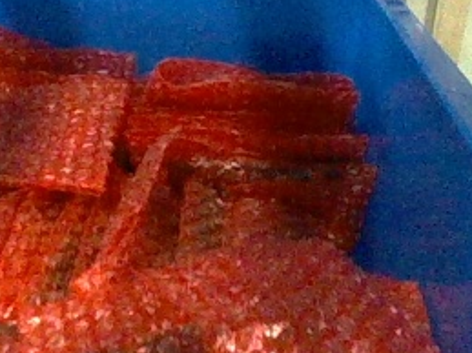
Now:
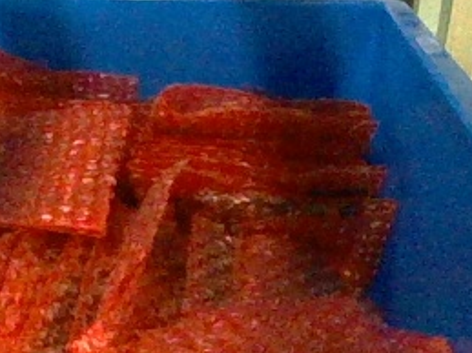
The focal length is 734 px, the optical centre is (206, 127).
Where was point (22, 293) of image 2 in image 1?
[27, 243]
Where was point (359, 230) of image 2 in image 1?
[342, 193]
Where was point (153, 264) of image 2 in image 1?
[148, 222]
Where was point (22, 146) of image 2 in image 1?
[26, 116]
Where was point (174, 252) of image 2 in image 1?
[167, 212]
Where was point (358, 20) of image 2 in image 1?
[343, 1]
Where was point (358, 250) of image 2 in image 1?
[340, 212]
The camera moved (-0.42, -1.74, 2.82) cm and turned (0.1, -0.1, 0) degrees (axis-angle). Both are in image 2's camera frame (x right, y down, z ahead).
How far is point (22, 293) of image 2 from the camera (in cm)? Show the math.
Same point in image 1: (27, 243)
Lens distortion: small
Corrected for the turn = (27, 243) rotated by (-0.1, 0.1, 0) degrees = (28, 244)
Disparity in y = 244 − 293 = -49 px
Pixels from centre = 244 − 127 = 117 px
Depth = (focal length × move down − pixels from centre × move ahead) / disparity = (734 × (-1.74) − 117 × 2.82) / (-49) = (-1277.16 − 329.94) / (-49) = -1607.1 / (-49) = 32.8 cm
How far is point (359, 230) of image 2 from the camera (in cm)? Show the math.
Same point in image 1: (342, 193)
Lens distortion: small
Corrected for the turn = (342, 193) rotated by (-0.1, 0.1, 0) degrees = (343, 194)
Disparity in y = 194 − 230 = -36 px
Pixels from centre = 194 − 127 = 67 px
Depth = (focal length × move down − pixels from centre × move ahead) / disparity = (734 × (-1.74) − 67 × 2.82) / (-36) = (-1277.16 − 188.94) / (-36) = -1466.1 / (-36) = 40.7 cm
